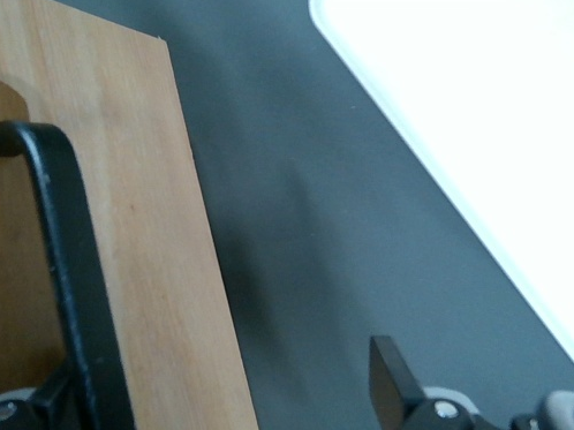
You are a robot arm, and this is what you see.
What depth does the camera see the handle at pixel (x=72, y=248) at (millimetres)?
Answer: 116 mm
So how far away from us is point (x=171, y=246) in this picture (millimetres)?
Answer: 219 mm
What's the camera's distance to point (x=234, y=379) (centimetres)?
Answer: 22.8 cm
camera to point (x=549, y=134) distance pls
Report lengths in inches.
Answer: 11.7 in
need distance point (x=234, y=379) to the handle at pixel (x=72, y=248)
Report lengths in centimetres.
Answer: 13.8 cm
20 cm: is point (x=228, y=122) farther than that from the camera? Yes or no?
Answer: Yes
